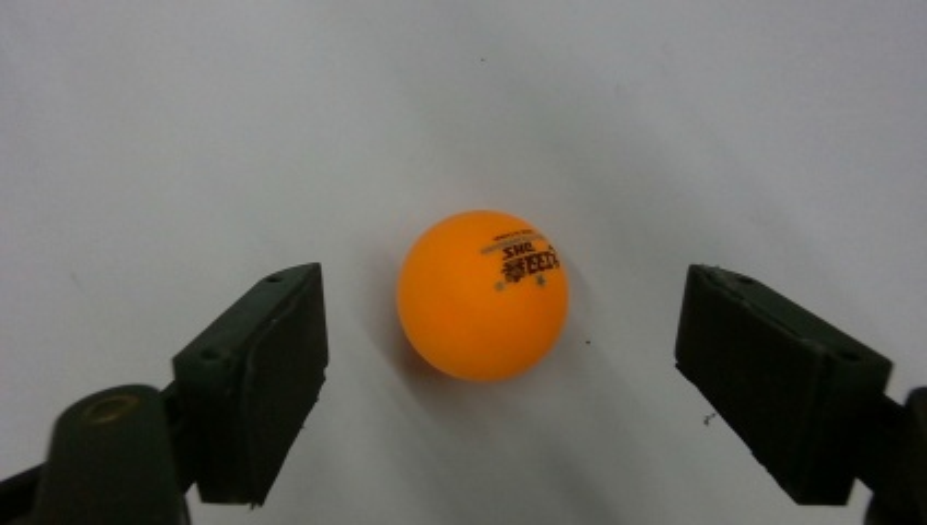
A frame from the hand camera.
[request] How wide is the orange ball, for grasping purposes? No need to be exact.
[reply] 4 centimeters
